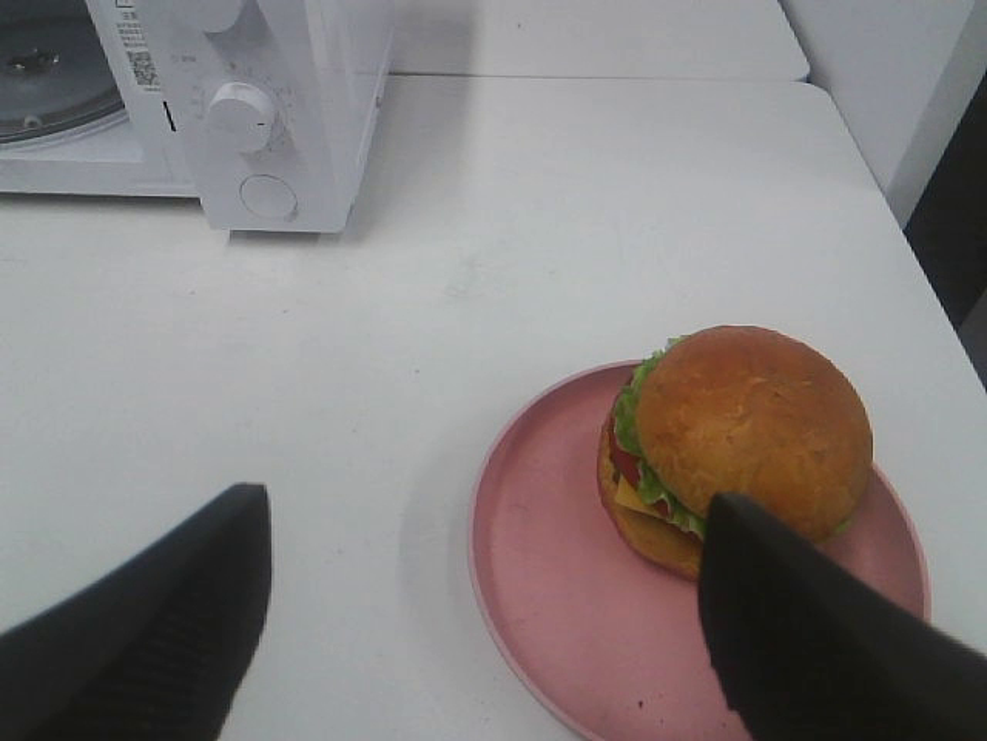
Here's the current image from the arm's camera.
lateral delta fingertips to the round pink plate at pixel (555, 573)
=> 3.4 centimetres right
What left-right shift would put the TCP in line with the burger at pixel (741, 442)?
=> 10.3 centimetres right
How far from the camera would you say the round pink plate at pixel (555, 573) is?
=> 36.9 centimetres
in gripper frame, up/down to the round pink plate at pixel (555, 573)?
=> 16.2 centimetres down
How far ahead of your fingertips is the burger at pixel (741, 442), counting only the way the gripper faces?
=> 17.2 centimetres
